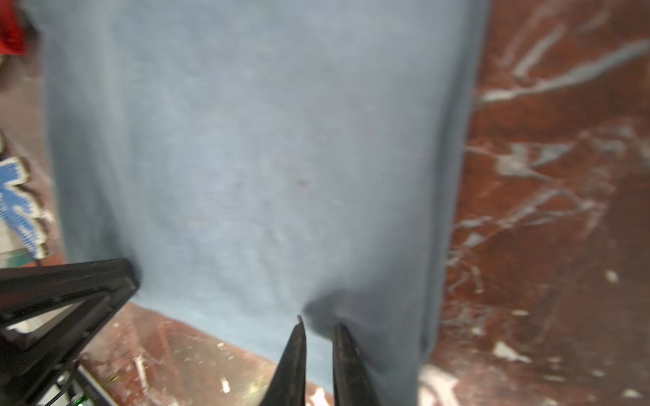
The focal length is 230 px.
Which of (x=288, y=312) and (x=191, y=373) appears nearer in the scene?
(x=288, y=312)

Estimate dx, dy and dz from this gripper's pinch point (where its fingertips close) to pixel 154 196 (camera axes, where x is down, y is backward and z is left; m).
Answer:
(-0.054, -0.019, 0.079)

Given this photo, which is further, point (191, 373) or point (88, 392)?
point (88, 392)

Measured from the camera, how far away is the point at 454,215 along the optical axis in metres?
0.076

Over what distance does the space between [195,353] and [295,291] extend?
132 millimetres

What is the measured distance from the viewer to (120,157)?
117 millimetres

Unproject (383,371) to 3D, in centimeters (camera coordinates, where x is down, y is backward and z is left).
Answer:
(6.7, -9.8, -2.9)

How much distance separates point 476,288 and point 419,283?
18mm

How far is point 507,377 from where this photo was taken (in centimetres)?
7.9

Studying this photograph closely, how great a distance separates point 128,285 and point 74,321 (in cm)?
2.9

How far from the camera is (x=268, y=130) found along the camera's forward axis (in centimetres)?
8.1

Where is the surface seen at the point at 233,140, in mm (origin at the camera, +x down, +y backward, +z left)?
(-23, -87, 32)

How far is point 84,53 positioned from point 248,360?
7.10 inches

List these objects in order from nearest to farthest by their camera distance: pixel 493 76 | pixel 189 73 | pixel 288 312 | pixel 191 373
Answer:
1. pixel 493 76
2. pixel 189 73
3. pixel 288 312
4. pixel 191 373

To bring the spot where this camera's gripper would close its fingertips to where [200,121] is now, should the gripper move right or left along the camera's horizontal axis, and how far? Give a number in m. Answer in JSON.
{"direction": "left", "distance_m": 0.045}

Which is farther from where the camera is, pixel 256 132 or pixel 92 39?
pixel 92 39

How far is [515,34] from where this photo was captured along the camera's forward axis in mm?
61

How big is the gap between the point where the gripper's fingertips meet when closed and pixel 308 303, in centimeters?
1.3

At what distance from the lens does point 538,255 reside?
6.9cm

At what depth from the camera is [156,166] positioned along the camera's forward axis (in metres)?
0.106

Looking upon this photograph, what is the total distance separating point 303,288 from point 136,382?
28.6cm

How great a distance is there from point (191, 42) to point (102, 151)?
86 millimetres

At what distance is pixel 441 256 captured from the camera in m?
0.081

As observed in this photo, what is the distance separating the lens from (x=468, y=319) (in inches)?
3.20

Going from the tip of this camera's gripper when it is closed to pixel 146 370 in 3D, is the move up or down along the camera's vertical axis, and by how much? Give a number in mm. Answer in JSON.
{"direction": "down", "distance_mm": 109}

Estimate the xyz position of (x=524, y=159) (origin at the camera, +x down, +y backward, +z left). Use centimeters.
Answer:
(-1.2, -6.6, -6.0)

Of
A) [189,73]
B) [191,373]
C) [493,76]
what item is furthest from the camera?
[191,373]
